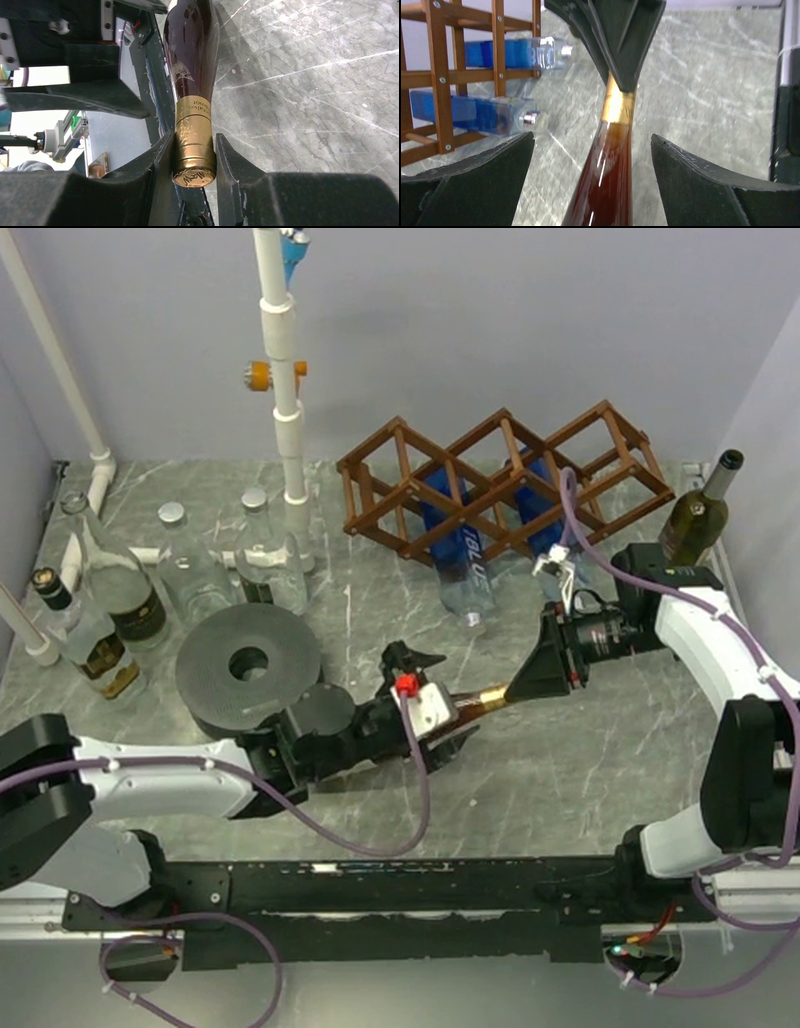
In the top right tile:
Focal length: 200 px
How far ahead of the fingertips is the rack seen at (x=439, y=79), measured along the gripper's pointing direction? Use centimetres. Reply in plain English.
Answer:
14 cm more.
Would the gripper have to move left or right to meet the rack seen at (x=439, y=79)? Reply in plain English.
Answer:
Hmm, left.
